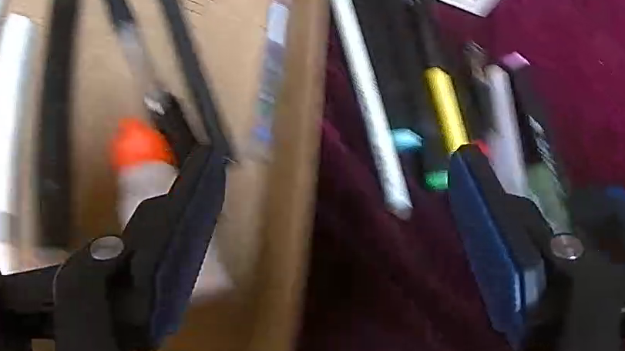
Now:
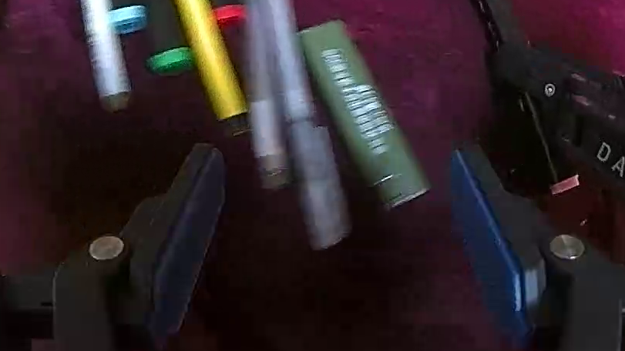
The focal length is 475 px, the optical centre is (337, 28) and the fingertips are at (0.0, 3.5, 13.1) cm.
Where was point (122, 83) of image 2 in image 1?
[404, 194]
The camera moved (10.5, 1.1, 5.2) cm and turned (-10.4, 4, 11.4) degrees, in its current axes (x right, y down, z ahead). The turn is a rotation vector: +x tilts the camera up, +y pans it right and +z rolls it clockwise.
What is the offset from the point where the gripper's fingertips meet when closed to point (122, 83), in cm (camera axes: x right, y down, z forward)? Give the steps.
In image 1: (404, 194)
Lens distortion: too large to triangulate
Estimated depth ≈ 16.1 cm
Right of the camera ≈ -7.9 cm
Down from the camera ≈ 2.0 cm
Offset = (right, down, depth) - fingertips = (-7.9, 2.0, 16.1) - (0.0, 3.5, 13.1) = (-7.9, -1.5, 3.0) cm
Between the fingers? no
